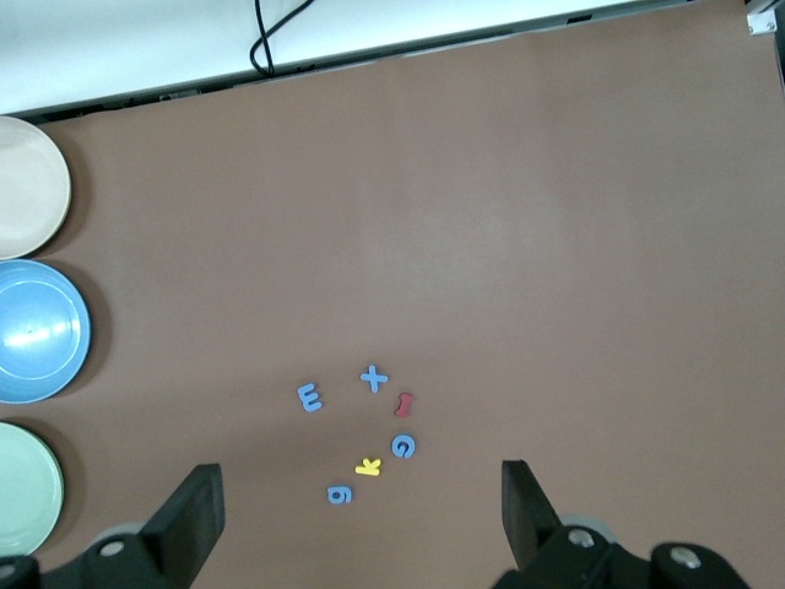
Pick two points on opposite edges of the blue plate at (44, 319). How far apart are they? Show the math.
Actual size ≈ 18.5 cm
Edges: (45, 264), (45, 398)
Size in the image = 398 - 264 = 134 px
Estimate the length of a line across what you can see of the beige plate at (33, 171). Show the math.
Actual size ≈ 17.1 cm
Edges: (34, 127), (34, 249)
Size in the image = 249 - 127 = 122 px
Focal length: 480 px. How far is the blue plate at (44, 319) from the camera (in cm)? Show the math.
Depth = focal length · actual size / size in the image = 480 · 18.5 / 134 = 66.3 cm
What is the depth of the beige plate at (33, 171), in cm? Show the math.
Depth = focal length · actual size / size in the image = 480 · 17.1 / 122 = 67.3 cm
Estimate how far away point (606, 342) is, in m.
0.663
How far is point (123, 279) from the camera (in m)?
0.669
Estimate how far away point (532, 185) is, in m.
0.665
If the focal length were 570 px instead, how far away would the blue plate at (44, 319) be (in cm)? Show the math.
Depth = focal length · actual size / size in the image = 570 · 18.5 / 134 = 78.7 cm
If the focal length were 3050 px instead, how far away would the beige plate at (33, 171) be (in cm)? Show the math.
Depth = focal length · actual size / size in the image = 3050 · 17.1 / 122 = 427.5 cm
